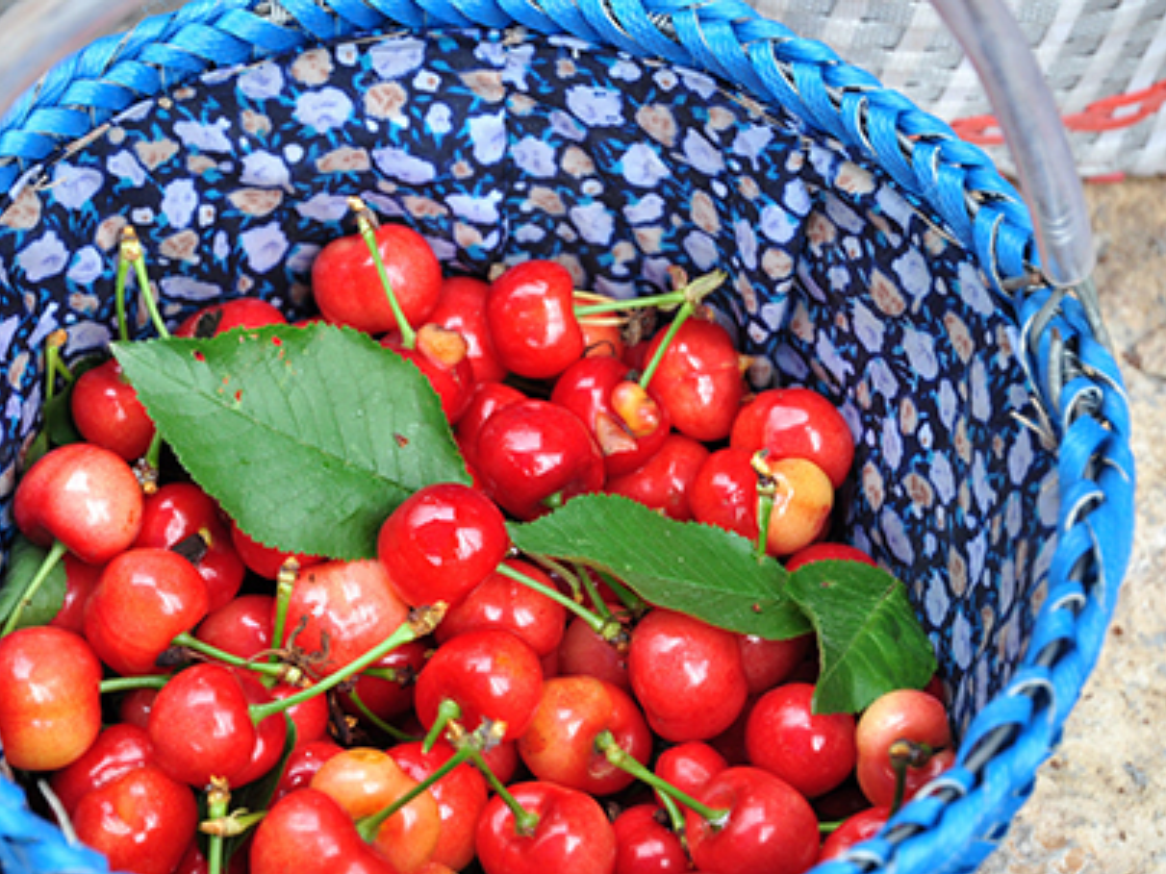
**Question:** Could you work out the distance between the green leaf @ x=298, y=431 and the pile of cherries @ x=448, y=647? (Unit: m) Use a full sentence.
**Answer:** The vector from the green leaf @ x=298, y=431 to the pile of cherries @ x=448, y=647 has a length of 0.046 m.

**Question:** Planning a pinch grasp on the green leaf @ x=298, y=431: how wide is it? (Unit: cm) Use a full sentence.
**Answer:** In reality, the green leaf @ x=298, y=431 is 3.7 cm wide.

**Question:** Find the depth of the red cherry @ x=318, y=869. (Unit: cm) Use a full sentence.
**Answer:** From where the picture was taken, the red cherry @ x=318, y=869 is about 30.1 cm away.

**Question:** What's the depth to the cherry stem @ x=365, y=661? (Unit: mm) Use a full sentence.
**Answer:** In camera coordinates, the cherry stem @ x=365, y=661 has a depth of 326 mm.

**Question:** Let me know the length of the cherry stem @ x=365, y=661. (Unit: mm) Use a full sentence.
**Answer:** At its longest, the cherry stem @ x=365, y=661 measures roughly 34 mm.

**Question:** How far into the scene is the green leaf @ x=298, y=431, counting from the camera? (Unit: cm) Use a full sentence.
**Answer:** From the viewpoint of this photo, the green leaf @ x=298, y=431 is 34.4 cm away.

